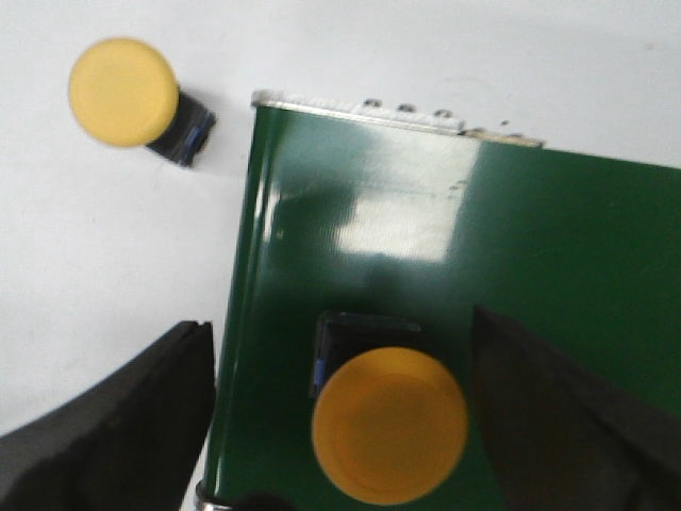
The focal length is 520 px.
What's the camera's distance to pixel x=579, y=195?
about 0.205 metres

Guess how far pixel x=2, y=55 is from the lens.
about 0.258 metres

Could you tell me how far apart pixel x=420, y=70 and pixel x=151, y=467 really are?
about 0.230 metres

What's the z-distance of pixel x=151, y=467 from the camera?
about 0.089 metres

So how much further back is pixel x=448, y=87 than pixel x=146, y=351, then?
about 0.167 metres

